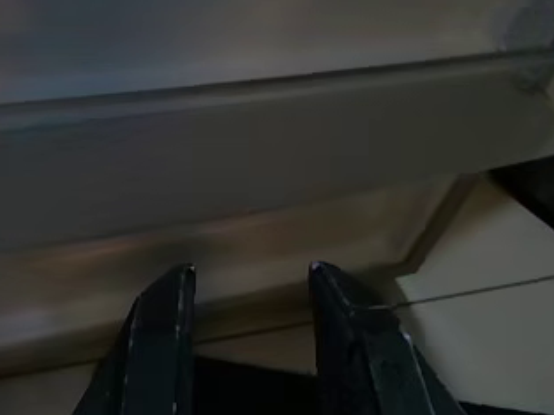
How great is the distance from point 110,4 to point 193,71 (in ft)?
0.231

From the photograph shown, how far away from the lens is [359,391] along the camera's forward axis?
80 millimetres

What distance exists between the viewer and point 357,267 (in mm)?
764

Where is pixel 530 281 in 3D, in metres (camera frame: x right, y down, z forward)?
(0.290, 0.085, 0.852)

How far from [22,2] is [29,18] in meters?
0.010

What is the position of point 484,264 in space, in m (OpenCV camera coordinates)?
(0.239, 0.065, 0.851)

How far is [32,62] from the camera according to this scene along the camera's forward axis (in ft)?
1.201

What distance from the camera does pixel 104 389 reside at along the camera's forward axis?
0.078 metres

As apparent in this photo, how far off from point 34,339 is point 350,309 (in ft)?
1.846

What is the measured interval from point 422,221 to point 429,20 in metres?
0.299

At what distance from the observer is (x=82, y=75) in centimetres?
38.4

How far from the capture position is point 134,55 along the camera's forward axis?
0.389 m

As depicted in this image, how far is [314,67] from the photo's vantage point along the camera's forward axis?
0.449m

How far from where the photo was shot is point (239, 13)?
396 mm

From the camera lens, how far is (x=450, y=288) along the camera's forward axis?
0.820m

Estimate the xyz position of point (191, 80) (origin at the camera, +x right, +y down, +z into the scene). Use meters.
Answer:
(-0.051, -0.076, 0.418)
